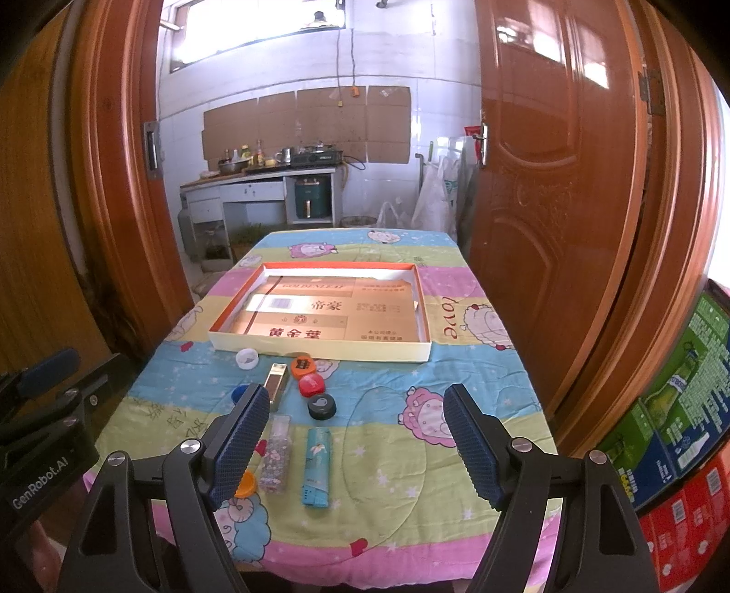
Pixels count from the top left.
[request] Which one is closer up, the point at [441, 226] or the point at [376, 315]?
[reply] the point at [376, 315]
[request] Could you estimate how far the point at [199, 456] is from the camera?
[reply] 6 cm
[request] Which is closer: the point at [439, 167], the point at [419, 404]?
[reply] the point at [419, 404]
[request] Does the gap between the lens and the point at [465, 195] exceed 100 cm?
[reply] yep
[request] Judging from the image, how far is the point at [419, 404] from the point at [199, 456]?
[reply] 26 cm
